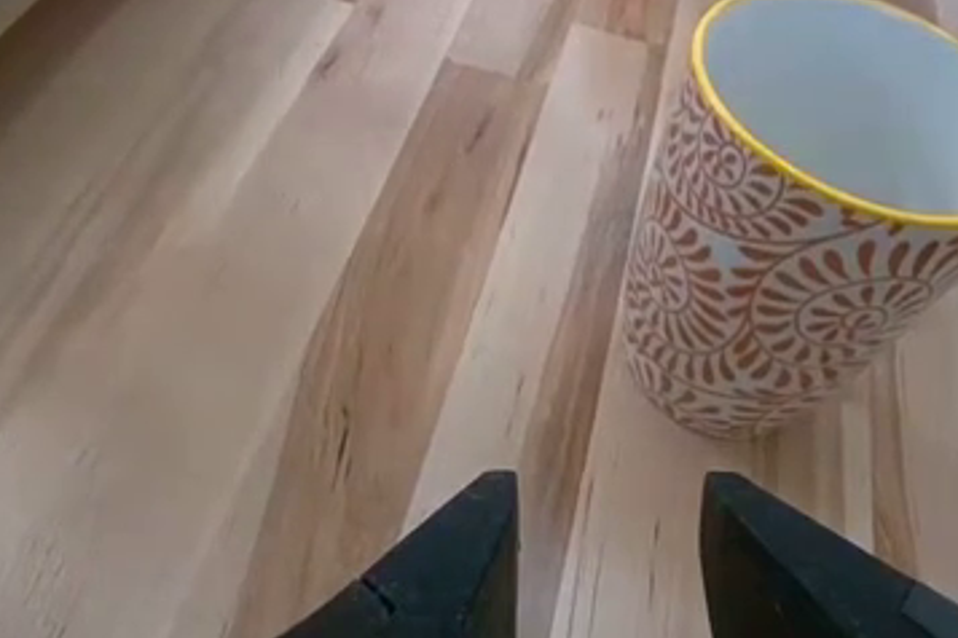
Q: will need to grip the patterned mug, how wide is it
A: 7.8 cm
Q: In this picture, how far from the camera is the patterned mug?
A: 17.9 cm
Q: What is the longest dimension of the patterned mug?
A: 11.9 cm
